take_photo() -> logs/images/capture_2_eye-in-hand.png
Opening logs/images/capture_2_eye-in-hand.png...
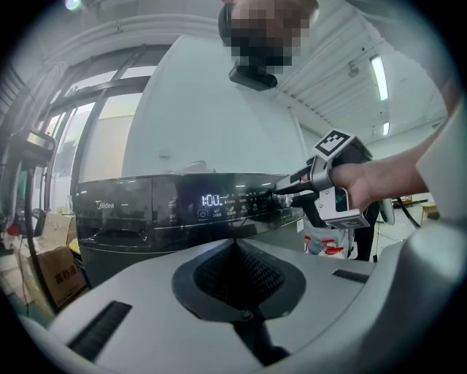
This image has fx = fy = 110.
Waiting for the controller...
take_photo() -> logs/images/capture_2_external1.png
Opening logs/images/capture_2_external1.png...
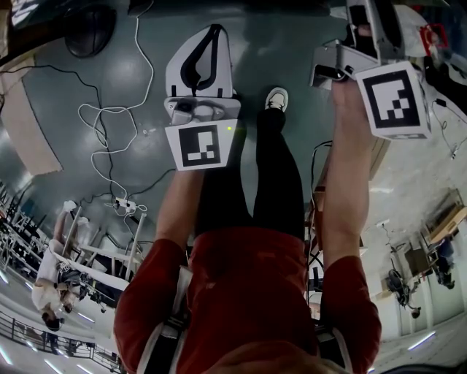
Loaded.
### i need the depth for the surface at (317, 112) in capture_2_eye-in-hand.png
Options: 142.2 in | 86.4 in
86.4 in

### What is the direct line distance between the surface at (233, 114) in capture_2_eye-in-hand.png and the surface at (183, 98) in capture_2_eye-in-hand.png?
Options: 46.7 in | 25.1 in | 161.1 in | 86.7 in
25.1 in

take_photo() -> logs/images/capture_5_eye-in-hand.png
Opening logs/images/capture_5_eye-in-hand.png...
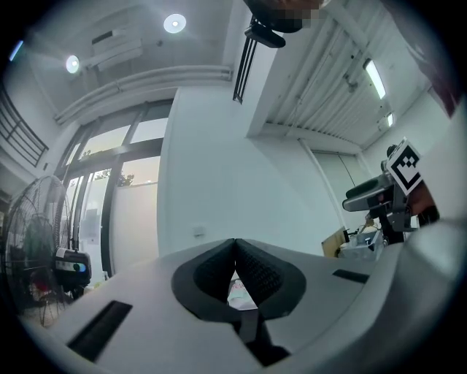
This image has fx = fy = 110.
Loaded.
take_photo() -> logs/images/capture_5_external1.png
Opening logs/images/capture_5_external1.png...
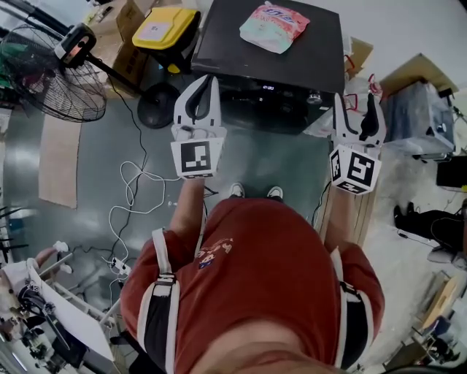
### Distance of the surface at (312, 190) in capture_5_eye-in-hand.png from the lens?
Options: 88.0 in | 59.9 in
59.9 in

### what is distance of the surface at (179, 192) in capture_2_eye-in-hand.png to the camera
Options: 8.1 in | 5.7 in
5.7 in

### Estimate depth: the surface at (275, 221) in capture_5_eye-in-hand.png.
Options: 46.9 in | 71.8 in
46.9 in

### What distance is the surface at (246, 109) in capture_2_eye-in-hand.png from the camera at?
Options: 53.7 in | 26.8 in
53.7 in

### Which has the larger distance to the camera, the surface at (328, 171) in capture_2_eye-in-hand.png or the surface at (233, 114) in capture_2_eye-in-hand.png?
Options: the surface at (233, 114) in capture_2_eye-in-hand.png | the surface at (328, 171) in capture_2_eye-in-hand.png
the surface at (233, 114) in capture_2_eye-in-hand.png

